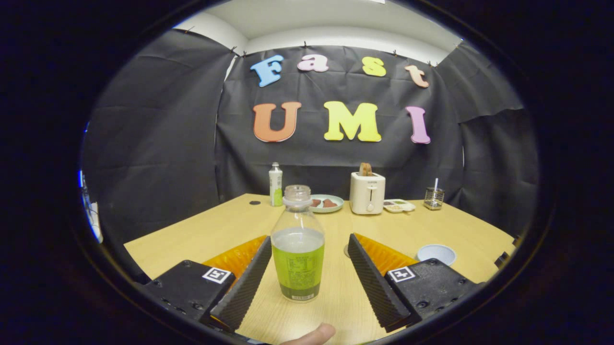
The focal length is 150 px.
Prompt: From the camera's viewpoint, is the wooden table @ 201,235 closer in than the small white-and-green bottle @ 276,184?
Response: yes

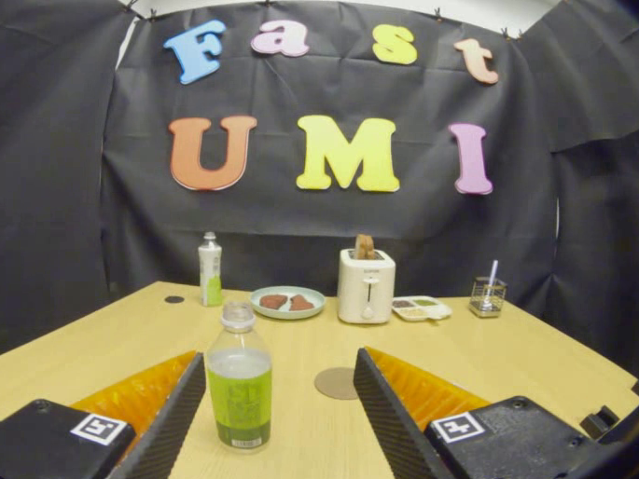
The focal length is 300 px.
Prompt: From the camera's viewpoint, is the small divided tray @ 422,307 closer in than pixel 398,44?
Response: yes

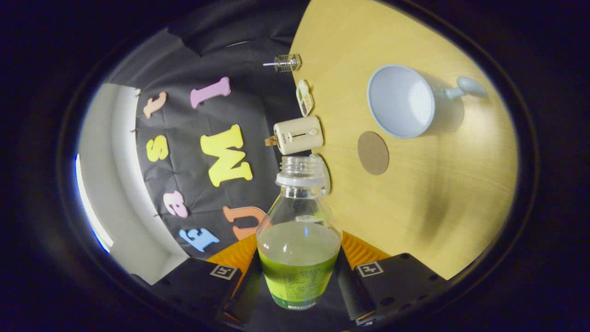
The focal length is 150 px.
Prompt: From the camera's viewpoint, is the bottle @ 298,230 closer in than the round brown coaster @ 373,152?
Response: yes

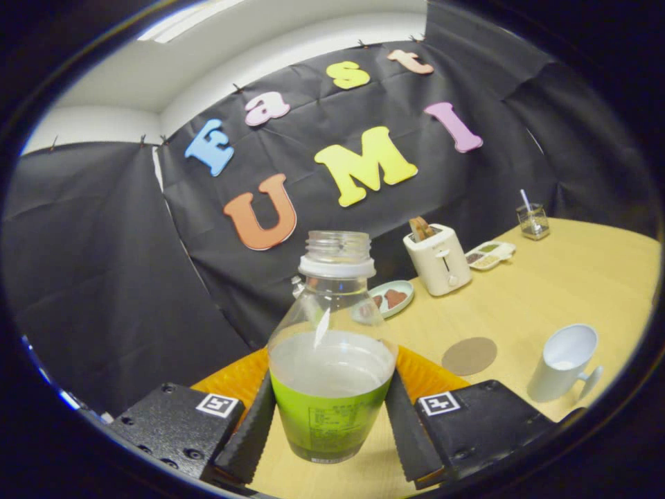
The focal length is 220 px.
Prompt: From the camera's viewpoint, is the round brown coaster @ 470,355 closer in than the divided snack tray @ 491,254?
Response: yes

